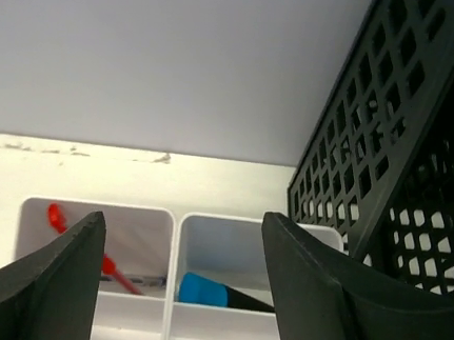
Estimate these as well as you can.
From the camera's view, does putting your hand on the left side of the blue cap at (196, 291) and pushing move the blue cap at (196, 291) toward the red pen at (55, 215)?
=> no
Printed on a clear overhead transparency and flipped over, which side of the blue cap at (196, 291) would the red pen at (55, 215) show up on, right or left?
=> right
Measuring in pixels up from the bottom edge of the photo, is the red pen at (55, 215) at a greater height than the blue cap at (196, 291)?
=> yes
